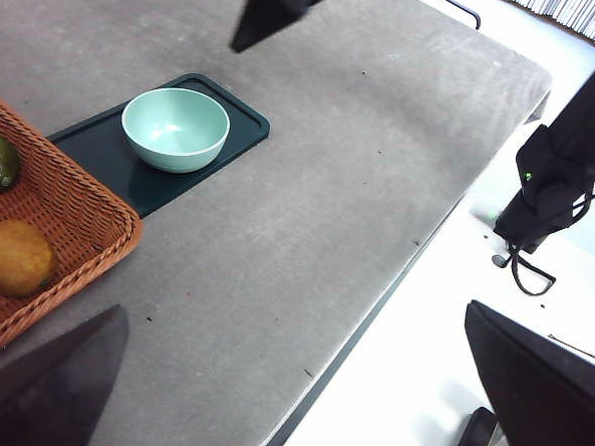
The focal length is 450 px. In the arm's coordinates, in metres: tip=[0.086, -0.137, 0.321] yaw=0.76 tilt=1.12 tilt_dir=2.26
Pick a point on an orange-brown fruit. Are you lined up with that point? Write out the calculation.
Orange-brown fruit: at (13, 255)
Going straight down, the gripper lands: below the image
Offset right in the image ≈ -0.212 m
Offset up in the image ≈ 0.175 m
Image right, in the arm's axes = (cos(yaw), sin(yaw)) = (cos(0.76), sin(0.76)) = (0.725, 0.689)
Image up, in the arm's axes = (-sin(yaw), cos(yaw)) = (-0.689, 0.725)
Move = offset right * image right + offset up * image up = -0.212 * (0.725, 0.689) + 0.175 * (-0.689, 0.725) = (-0.274, -0.019) m
New position = tip + move = (0.086, -0.137) + (-0.274, -0.019) = (-0.188, -0.156) m
Length of the move = sqrt((-0.274)^2 + (-0.019)^2) = 0.275 m
Lined up (within 0.02 m)? 0.275 >= 0.02, so no
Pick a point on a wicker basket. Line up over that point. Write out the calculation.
Wicker basket: at (81, 216)
Going straight down, the gripper lands: below the image
Offset right in the image ≈ -0.182 m
Offset up in the image ≈ 0.244 m
Image right, in the arm's axes = (cos(yaw), sin(yaw)) = (cos(0.76), sin(0.76)) = (0.725, 0.689)
Image up, in the arm's axes = (-sin(yaw), cos(yaw)) = (-0.689, 0.725)
Move = offset right * image right + offset up * image up = -0.182 * (0.725, 0.689) + 0.244 * (-0.689, 0.725) = (-0.300, 0.052) m
New position = tip + move = (0.086, -0.137) + (-0.300, 0.052) = (-0.214, -0.085) m
Length of the move = sqrt((-0.300)^2 + 0.052^2) = 0.304 m
Lined up already (within 0.02 m)? 0.304 >= 0.02, so no
